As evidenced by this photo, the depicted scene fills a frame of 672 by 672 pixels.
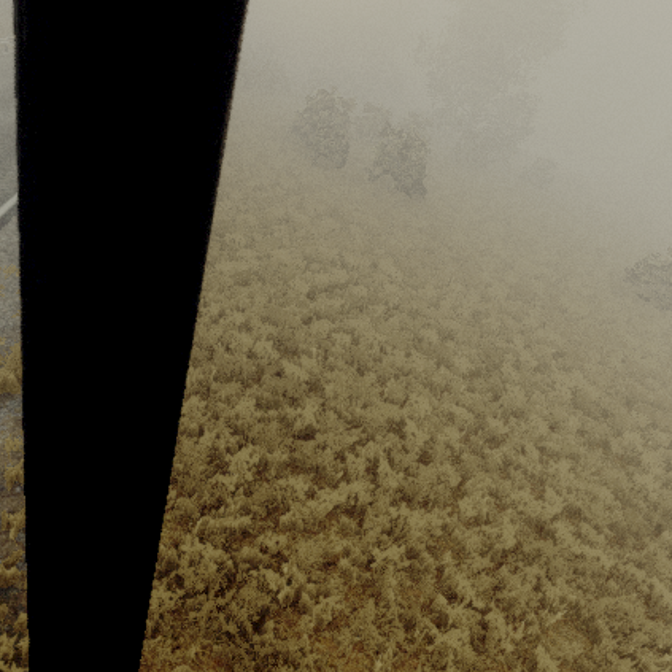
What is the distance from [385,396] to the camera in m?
10.9

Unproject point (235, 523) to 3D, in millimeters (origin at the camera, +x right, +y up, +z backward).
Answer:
(-1388, -2620, -7184)

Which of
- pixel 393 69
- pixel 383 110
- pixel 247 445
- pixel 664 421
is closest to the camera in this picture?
pixel 247 445

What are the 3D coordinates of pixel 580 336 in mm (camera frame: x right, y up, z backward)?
(8127, 9, -16679)

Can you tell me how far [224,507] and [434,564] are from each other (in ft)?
10.7

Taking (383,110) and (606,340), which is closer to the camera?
(606,340)

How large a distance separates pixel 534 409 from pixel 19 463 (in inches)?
388

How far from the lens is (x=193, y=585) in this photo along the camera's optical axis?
6472 millimetres

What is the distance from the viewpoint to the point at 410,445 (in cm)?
969

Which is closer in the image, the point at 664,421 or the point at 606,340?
the point at 664,421

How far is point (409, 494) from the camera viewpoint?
885 centimetres

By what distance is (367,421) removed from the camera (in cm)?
982

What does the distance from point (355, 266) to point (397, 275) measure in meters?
1.59

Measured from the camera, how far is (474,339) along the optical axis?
13.9 meters

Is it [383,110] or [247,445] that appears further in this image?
[383,110]

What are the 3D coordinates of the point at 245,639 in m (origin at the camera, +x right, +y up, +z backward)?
(-1.01, -3.43, -5.82)

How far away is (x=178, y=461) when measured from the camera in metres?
7.94

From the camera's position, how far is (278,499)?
7907 millimetres

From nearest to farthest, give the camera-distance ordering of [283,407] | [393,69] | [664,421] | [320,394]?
[283,407] → [320,394] → [664,421] → [393,69]

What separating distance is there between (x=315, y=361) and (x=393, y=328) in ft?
8.36

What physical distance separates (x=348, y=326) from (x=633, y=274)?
1561 centimetres

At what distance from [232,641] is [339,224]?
47.8 ft
